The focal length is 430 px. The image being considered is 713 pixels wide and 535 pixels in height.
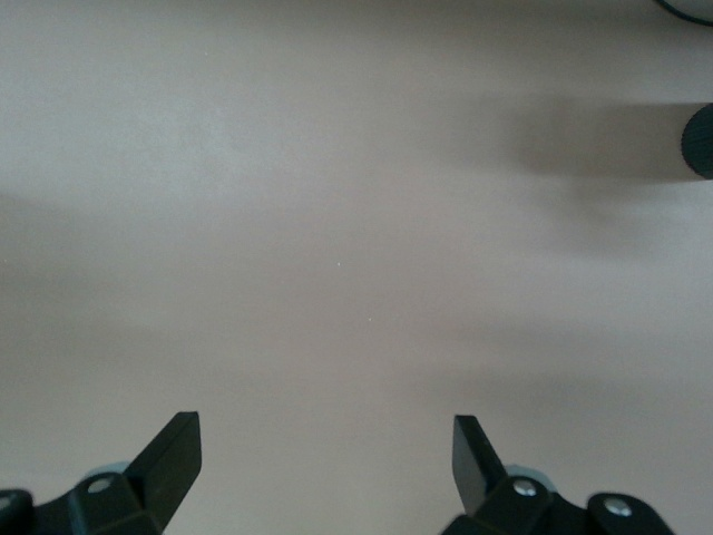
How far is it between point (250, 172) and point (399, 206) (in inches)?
7.97

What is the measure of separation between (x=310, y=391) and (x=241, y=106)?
15.56 inches

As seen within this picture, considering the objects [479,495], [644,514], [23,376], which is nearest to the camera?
[644,514]

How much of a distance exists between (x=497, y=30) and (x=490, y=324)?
37.8 cm

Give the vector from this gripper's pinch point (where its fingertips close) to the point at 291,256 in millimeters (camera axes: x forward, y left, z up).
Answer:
(417, 81, 76)

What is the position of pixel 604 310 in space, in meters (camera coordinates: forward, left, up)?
(0.574, -0.328, -0.055)

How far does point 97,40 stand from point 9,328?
1.365 ft

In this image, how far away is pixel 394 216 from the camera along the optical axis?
22.42 inches

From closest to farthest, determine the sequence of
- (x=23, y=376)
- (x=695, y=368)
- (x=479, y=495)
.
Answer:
(x=479, y=495) < (x=695, y=368) < (x=23, y=376)

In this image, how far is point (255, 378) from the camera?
1.978 feet

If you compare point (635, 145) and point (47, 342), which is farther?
point (47, 342)

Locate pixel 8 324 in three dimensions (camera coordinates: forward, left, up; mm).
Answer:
(607, 499, -79)

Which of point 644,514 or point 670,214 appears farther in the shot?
point 670,214

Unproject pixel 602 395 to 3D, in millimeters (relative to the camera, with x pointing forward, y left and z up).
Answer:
(587, -333, -173)

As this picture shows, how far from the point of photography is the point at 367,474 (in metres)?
0.613

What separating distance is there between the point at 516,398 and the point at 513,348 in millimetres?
72

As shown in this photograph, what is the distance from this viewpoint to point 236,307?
59.2 centimetres

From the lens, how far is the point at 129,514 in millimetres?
101

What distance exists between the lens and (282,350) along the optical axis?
0.597 m

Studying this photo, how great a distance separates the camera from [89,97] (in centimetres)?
56.6

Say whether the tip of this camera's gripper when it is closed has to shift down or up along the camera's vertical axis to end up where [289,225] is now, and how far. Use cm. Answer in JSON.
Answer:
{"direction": "up", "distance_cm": 11.8}

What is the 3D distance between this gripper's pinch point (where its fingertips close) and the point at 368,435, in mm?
476

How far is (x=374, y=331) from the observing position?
1.931 ft

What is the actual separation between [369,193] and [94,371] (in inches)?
18.30

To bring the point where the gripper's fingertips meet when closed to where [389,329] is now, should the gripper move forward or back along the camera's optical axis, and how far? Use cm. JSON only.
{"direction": "forward", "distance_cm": 42.4}

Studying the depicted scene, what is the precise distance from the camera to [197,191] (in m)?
0.575

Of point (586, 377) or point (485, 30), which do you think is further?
point (586, 377)
